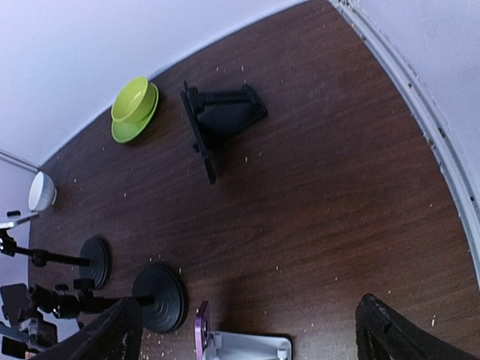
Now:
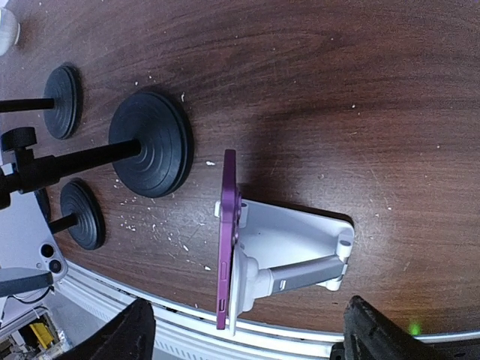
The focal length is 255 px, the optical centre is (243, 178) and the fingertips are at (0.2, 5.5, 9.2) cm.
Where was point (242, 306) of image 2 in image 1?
out of view
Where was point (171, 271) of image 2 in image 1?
out of view
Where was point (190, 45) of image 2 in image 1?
[182, 238]
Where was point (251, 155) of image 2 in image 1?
[222, 304]
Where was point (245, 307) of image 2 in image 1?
out of view
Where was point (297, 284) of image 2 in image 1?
out of view
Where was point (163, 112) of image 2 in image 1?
[167, 279]
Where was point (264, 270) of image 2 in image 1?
out of view
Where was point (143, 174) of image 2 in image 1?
[156, 317]
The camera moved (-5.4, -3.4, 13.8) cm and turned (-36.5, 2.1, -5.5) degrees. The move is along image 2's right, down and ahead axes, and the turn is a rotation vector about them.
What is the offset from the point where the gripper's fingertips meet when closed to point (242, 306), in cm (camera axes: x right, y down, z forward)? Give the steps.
In image 1: out of view, so can't triangulate
Depth by eye ≈ 14.9 cm
Right of the camera ≈ -0.1 cm
Down from the camera ≈ 8.2 cm
From the fingertips = (right, down, depth) - fingertips = (-0.1, 8.2, 14.9) - (0.2, 5.5, 9.2) = (-0.3, 2.7, 5.7) cm
If I closed now, would that point be between the fingertips? no
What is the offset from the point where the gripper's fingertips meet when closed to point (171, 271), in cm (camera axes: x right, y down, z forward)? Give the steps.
In image 1: out of view, so can't triangulate
Depth by eye ≈ 28.7 cm
Right of the camera ≈ -8.8 cm
Down from the camera ≈ 11.2 cm
From the fingertips = (right, down, depth) - fingertips = (-8.8, 11.2, 28.7) - (0.2, 5.5, 9.2) = (-9.0, 5.7, 19.5) cm
If I closed now, would that point be between the fingertips? no
